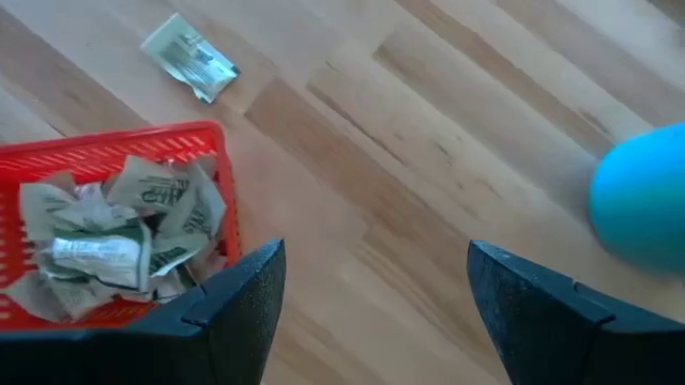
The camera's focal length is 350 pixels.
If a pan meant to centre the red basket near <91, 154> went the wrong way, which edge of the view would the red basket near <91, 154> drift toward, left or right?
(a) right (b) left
b
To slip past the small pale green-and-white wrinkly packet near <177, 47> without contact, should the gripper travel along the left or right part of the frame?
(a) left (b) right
b
